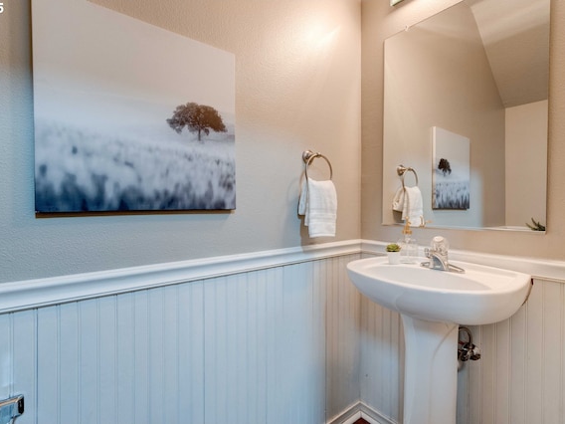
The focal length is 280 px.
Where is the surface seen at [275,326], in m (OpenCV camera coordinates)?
(-0.03, 0.51, 1.25)

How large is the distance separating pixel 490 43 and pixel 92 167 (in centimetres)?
159

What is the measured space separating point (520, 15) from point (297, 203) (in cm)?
111

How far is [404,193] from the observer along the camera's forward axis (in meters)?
1.46

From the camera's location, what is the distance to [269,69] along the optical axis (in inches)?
47.6

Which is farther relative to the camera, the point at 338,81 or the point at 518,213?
the point at 338,81

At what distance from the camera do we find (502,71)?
1181mm

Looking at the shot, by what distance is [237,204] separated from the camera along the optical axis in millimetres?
1125

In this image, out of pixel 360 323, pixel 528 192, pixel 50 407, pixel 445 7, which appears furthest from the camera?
pixel 360 323

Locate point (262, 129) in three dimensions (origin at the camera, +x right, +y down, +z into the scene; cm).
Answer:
(-9, -35, 119)

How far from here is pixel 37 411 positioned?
755 millimetres

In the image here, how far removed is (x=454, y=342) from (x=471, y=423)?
438 millimetres

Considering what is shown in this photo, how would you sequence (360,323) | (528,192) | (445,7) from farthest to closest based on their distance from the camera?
(360,323) > (445,7) > (528,192)

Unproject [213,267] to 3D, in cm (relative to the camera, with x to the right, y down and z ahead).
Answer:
(-26, 21, 106)

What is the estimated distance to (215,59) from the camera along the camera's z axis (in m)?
1.04

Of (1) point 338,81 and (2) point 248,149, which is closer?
(2) point 248,149

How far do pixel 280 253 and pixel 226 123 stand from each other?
1.92 feet

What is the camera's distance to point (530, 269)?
105 centimetres

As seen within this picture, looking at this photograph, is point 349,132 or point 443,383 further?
point 349,132

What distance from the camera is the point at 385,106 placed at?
59.7 inches

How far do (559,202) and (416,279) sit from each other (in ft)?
1.78

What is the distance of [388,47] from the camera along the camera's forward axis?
150 centimetres

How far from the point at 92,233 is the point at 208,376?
665 millimetres
